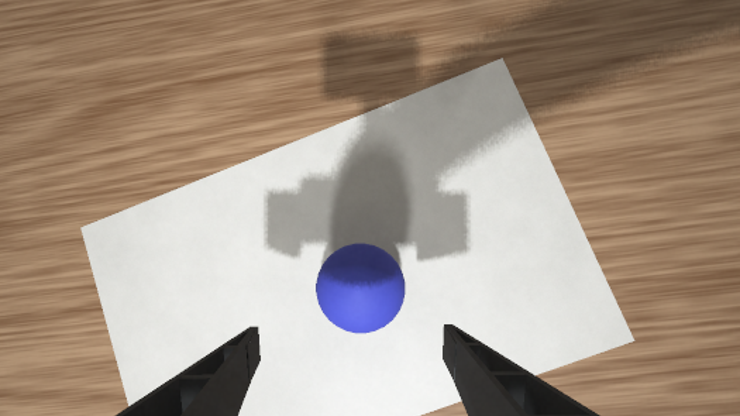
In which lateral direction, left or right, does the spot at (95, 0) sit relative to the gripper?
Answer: left
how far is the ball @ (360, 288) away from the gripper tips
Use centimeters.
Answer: 5.1
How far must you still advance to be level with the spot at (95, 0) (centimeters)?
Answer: 19.8
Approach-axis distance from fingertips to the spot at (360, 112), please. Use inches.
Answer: 5.7
